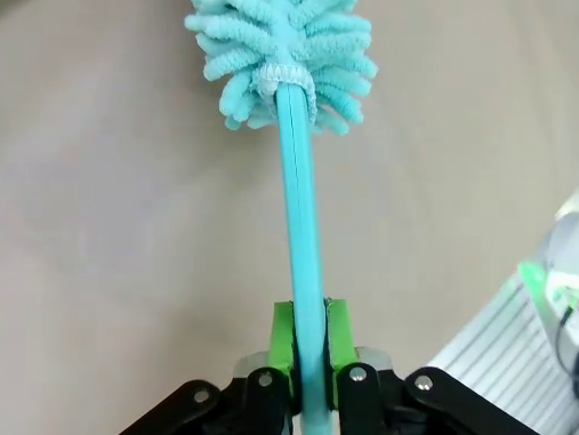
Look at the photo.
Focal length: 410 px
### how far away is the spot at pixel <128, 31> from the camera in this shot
About 25 cm

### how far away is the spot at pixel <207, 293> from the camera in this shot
About 27 cm

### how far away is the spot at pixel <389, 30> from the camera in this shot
About 31 cm

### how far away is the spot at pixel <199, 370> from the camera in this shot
About 26 cm

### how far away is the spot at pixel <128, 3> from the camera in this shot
About 25 cm

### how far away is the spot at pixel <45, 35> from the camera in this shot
About 24 cm

